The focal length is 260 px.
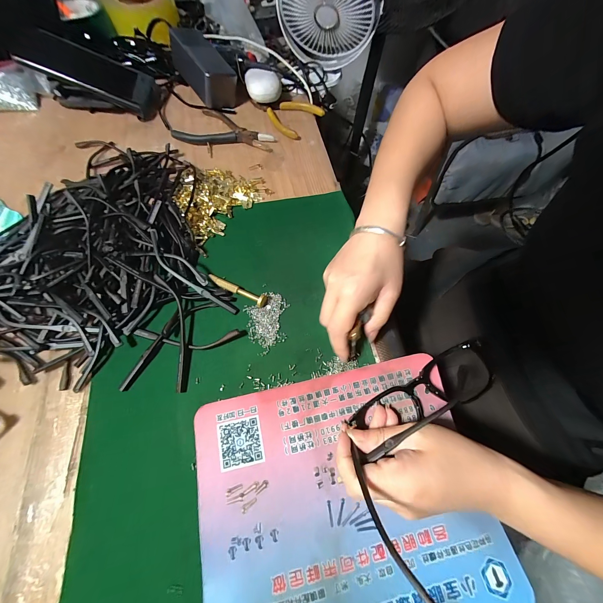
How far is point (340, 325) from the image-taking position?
0.227m

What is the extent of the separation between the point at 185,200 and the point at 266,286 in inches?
6.59

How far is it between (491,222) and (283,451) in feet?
5.200

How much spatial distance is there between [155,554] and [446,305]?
393mm

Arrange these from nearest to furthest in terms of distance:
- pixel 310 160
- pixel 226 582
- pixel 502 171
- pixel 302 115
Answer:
1. pixel 226 582
2. pixel 310 160
3. pixel 302 115
4. pixel 502 171

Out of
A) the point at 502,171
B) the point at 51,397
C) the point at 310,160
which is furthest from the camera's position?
the point at 502,171

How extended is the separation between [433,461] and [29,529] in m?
0.323

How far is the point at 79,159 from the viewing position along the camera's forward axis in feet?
1.262

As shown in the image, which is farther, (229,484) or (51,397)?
(51,397)

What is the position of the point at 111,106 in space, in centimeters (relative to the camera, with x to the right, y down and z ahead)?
(-30.5, -31.2, 41.9)

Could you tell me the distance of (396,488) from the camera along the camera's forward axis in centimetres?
17.5

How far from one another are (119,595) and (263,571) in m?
0.109

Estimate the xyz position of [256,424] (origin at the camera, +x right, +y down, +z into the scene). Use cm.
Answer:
(-4.1, 11.4, 24.2)

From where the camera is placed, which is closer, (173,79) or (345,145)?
(173,79)

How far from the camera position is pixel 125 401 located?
10.00 inches

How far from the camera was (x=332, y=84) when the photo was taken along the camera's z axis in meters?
0.479

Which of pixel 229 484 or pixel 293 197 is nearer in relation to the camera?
pixel 229 484

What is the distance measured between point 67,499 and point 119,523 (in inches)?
1.91

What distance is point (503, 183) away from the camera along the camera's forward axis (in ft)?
3.416

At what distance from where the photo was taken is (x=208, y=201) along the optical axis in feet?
1.134

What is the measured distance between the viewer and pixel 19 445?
23.7cm

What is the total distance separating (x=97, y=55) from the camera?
1.392 ft

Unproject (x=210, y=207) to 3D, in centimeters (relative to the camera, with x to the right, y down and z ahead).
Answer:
(-12.0, -12.3, 34.4)
